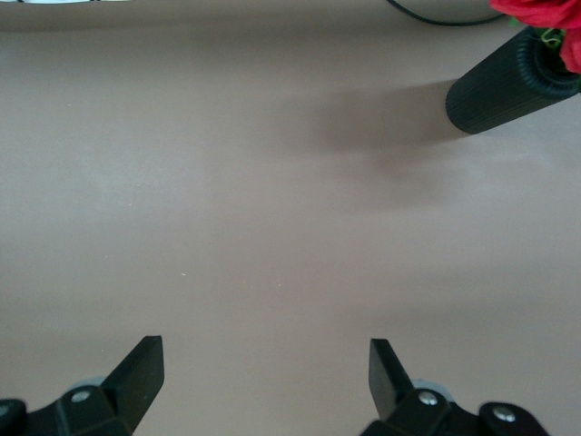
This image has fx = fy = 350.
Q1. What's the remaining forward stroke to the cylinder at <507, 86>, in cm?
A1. 27.5

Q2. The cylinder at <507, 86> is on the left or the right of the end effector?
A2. right

